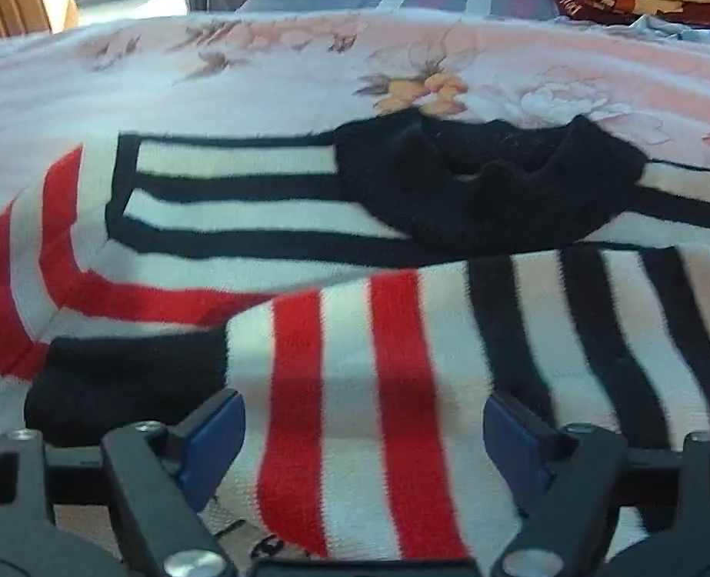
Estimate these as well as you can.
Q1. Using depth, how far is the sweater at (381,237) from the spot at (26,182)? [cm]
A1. Around 23.3 centimeters

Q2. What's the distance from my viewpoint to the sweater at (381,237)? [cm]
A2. Around 24.2 centimeters

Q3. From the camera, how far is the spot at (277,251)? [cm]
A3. Around 24.2 centimeters

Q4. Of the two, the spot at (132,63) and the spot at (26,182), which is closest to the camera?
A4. The spot at (26,182)

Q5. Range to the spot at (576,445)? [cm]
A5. Around 9.0 centimeters

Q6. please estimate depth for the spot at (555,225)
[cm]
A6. Around 23.6 centimeters

